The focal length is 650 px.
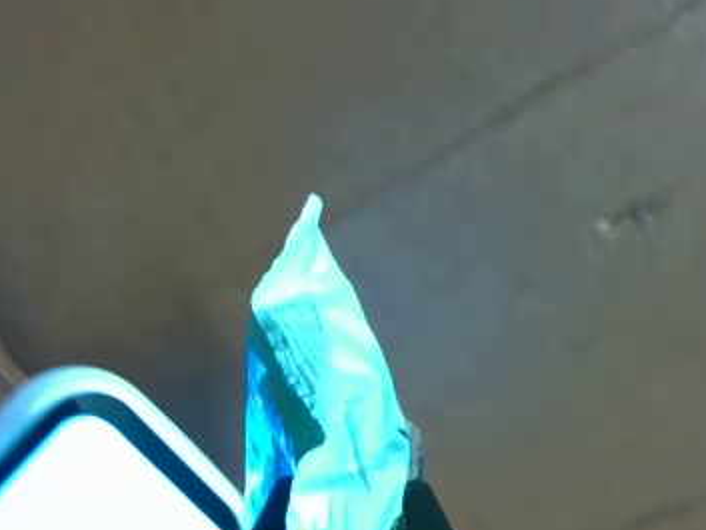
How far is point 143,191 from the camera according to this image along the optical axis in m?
0.240

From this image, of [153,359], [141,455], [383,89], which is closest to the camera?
[141,455]

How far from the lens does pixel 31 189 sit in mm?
252

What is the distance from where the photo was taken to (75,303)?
0.260 metres

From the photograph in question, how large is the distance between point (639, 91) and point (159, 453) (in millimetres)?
167

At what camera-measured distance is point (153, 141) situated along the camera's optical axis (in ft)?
0.765

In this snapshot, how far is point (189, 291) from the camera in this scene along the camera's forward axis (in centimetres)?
24.6

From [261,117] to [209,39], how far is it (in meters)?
0.030

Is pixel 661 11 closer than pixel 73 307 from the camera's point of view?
Yes

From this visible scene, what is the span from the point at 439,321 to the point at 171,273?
0.334ft

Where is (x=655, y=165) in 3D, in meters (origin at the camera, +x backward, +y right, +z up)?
(-0.187, 0.088, 0.029)

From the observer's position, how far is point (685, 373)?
200mm

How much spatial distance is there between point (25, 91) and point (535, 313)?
199mm

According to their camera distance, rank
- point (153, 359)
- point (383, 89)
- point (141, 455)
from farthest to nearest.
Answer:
point (153, 359)
point (383, 89)
point (141, 455)

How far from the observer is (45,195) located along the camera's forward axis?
0.826 feet

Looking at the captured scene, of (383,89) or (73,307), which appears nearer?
(383,89)

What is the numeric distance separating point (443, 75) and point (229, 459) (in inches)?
6.60

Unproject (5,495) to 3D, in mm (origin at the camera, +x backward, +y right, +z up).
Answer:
(-148, -79, -52)

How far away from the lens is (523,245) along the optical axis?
0.674 ft

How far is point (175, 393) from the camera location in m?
0.260

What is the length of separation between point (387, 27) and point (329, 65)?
2.2 centimetres

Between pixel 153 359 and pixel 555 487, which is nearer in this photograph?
pixel 555 487

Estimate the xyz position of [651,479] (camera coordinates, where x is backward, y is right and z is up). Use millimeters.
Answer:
(-213, 100, -72)
